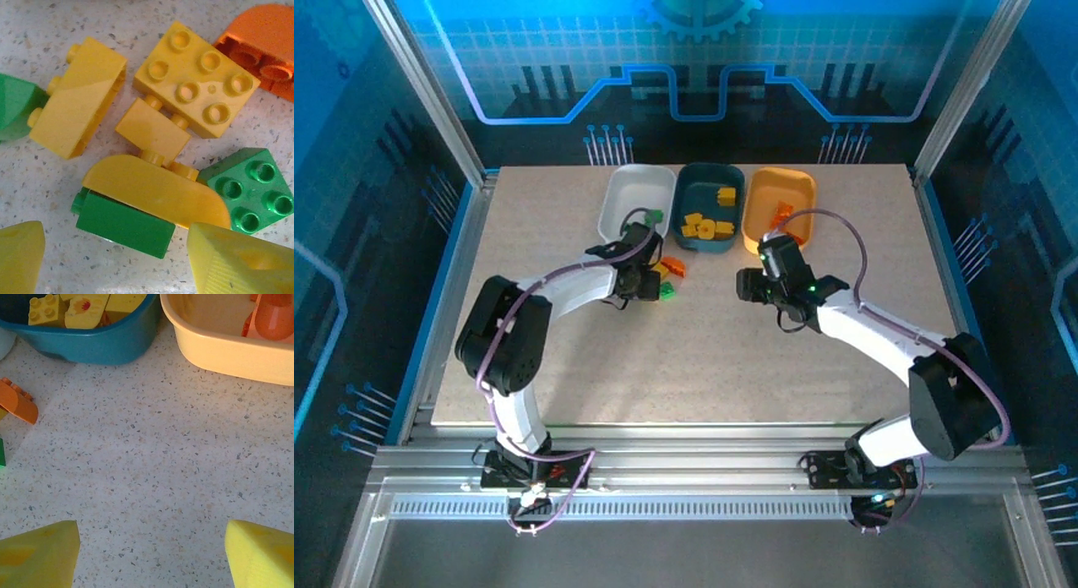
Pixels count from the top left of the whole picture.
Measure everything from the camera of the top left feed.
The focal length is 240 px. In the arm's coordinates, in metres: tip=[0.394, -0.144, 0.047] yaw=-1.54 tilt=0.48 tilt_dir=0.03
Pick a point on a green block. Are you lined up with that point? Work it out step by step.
Green block: at (124, 226)
Spot straight below the gripper: (115, 231)
Offset right in the picture: about 0.003 m
Offset up in the picture: about 0.003 m
Picture right, in the arm's axes = (cos(yaw), sin(yaw)) = (cos(-1.54), sin(-1.54)) = (0.031, -1.000)
Picture up, in the arm's axes = (-sin(yaw), cos(yaw)) = (1.000, 0.031)
Move = offset right * picture right + offset up * picture up = 0.003 * (0.031, -1.000) + 0.003 * (1.000, 0.031) = (0.003, -0.003) m
Target = tip + move = (0.394, -0.144) + (0.003, -0.003) = (0.397, -0.147) m
Distance to move = sqrt(0.003^2 + (-0.003)^2) = 0.004 m
Lined up (within 0.02 m)? 0.004 < 0.02, so yes
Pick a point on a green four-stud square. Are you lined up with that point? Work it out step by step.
Green four-stud square: at (250, 190)
Spot straight below the gripper: (115, 231)
Offset right in the picture: about 0.059 m
Offset up in the picture: about 0.015 m
Picture right, in the arm's axes = (cos(yaw), sin(yaw)) = (cos(-1.54), sin(-1.54)) = (0.031, -1.000)
Picture up, in the arm's axes = (-sin(yaw), cos(yaw)) = (1.000, 0.031)
Move = offset right * picture right + offset up * picture up = 0.059 * (0.031, -1.000) + 0.015 * (1.000, 0.031) = (0.017, -0.059) m
Target = tip + move = (0.394, -0.144) + (0.017, -0.059) = (0.411, -0.203) m
Distance to move = sqrt(0.017^2 + (-0.059)^2) = 0.061 m
Lined up (within 0.02 m)? 0.061 >= 0.02, so no
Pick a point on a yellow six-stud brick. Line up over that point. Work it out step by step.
Yellow six-stud brick: at (194, 76)
Spot straight below the gripper: (115, 231)
Offset right in the picture: about 0.035 m
Offset up in the picture: about 0.066 m
Picture right, in the arm's axes = (cos(yaw), sin(yaw)) = (cos(-1.54), sin(-1.54)) = (0.031, -1.000)
Picture up, in the arm's axes = (-sin(yaw), cos(yaw)) = (1.000, 0.031)
Move = offset right * picture right + offset up * picture up = 0.035 * (0.031, -1.000) + 0.066 * (1.000, 0.031) = (0.067, -0.033) m
Target = tip + move = (0.394, -0.144) + (0.067, -0.033) = (0.461, -0.177) m
Distance to move = sqrt(0.067^2 + (-0.033)^2) = 0.075 m
Lined up before the move (within 0.02 m)? 0.075 >= 0.02, so no
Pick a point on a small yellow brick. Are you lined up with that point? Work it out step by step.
Small yellow brick: at (152, 128)
Spot straight below the gripper: (115, 231)
Offset right in the picture: about 0.016 m
Offset up in the picture: about 0.043 m
Picture right, in the arm's axes = (cos(yaw), sin(yaw)) = (cos(-1.54), sin(-1.54)) = (0.031, -1.000)
Picture up, in the arm's axes = (-sin(yaw), cos(yaw)) = (1.000, 0.031)
Move = offset right * picture right + offset up * picture up = 0.016 * (0.031, -1.000) + 0.043 * (1.000, 0.031) = (0.043, -0.015) m
Target = tip + move = (0.394, -0.144) + (0.043, -0.015) = (0.437, -0.159) m
Distance to move = sqrt(0.043^2 + (-0.015)^2) = 0.046 m
Lined up (within 0.02 m)? 0.046 >= 0.02, so no
